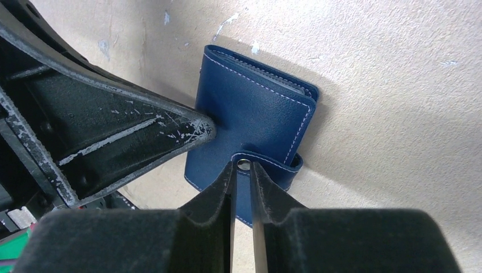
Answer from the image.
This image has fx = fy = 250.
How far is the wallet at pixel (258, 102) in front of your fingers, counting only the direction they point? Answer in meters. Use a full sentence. Only counting the approach direction, the wallet at pixel (258, 102) is forward of the fingertip plane by 0.019m.
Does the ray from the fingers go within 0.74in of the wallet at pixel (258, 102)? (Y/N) N.
